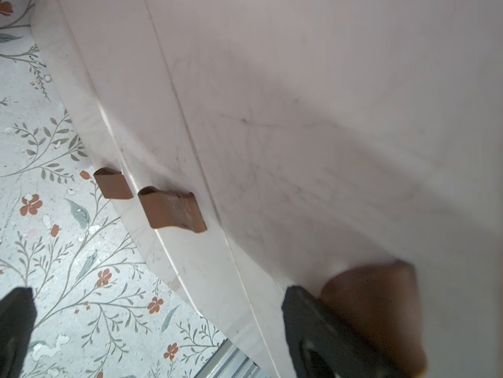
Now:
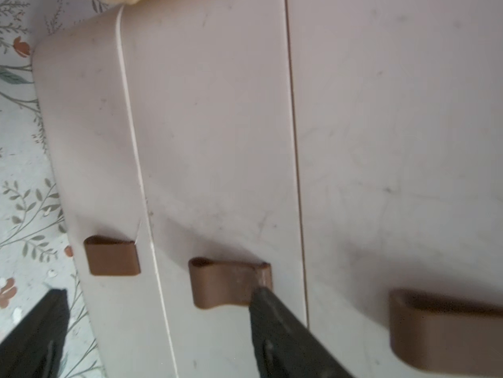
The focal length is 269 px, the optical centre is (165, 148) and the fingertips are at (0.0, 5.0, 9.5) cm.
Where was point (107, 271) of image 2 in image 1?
[111, 196]
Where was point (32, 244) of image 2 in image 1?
[48, 170]
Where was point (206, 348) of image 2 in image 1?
[185, 258]
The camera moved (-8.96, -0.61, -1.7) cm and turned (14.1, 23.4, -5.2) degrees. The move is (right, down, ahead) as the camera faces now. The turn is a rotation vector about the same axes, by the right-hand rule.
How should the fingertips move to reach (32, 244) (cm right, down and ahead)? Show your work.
In image 1: (48, 170)
Lens distortion: small
Without the rotation = (48, 170) rotated by (-14.1, -23.4, 5.2) degrees = (-143, 239)
Shift in x = -143 − 32 = -175 px
Pixels from centre = -143 − 165 = -308 px
Depth = (focal length × move right − pixels from centre × move ahead) ÷ shift = (269 × (-8.96) − (-308) × (-1.7)) ÷ (-175) = (-2410.24 − 523.6) ÷ (-175) = -2933.84 ÷ (-175) = 16.8 cm
Right of the camera ≈ -8.2 cm
Down from the camera ≈ 5.6 cm
From the fingertips = (right, down, depth) − fingertips = (-8.2, 5.6, 16.8) − (0.0, 5.0, 9.5) = (-8.2, 0.6, 7.3) cm
Between the fingers? no
